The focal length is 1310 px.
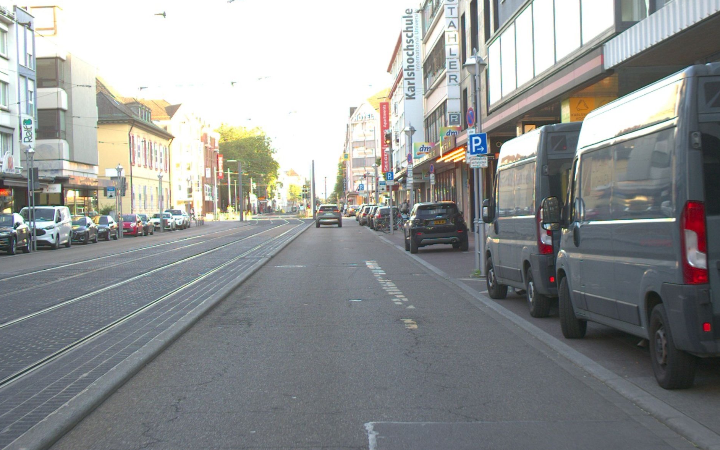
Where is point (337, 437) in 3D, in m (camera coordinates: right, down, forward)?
(-0.15, 1.39, 8.63)

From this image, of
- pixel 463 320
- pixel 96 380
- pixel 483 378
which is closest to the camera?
pixel 96 380

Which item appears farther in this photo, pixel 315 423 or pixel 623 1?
pixel 623 1

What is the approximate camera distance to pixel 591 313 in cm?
1355

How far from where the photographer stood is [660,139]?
1028 centimetres

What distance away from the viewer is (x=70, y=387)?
10.4 meters

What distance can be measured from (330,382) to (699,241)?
345cm

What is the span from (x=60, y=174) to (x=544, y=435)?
6279cm

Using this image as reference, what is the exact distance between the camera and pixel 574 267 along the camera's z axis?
14.2m

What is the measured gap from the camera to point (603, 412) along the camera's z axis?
9590 mm

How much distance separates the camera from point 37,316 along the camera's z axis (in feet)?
58.3

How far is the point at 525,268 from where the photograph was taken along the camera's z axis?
1786 centimetres

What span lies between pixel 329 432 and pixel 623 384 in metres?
3.18

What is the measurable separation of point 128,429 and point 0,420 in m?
0.89

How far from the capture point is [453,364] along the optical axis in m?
12.4

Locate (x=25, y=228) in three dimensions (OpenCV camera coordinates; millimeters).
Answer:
(-13110, 130, 51293)

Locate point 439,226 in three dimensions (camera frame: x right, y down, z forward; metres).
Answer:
(2.40, 0.04, 39.38)

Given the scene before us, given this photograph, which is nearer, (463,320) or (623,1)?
(463,320)

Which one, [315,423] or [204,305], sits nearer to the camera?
[315,423]

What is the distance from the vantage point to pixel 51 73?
74.6 metres

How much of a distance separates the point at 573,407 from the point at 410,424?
1550 millimetres

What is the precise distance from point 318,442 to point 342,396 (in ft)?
6.27

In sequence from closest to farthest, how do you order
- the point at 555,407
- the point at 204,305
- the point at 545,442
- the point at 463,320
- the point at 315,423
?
the point at 545,442 → the point at 315,423 → the point at 555,407 → the point at 463,320 → the point at 204,305
